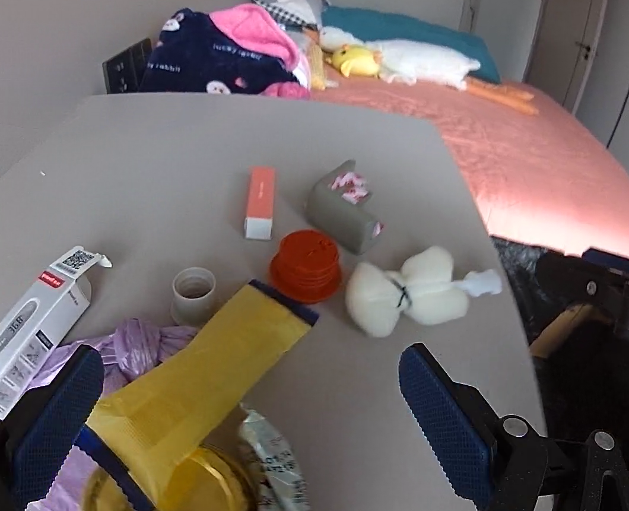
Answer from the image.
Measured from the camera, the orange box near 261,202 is 26 cm away.
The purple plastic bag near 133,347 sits 16 cm from the camera.
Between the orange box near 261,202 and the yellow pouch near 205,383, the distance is 16 cm.
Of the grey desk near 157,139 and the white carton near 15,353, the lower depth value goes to the white carton.
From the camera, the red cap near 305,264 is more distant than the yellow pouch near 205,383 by 7 cm.
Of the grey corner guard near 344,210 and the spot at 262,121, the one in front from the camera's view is the grey corner guard near 344,210.
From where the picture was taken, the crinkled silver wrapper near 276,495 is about 12 cm away.
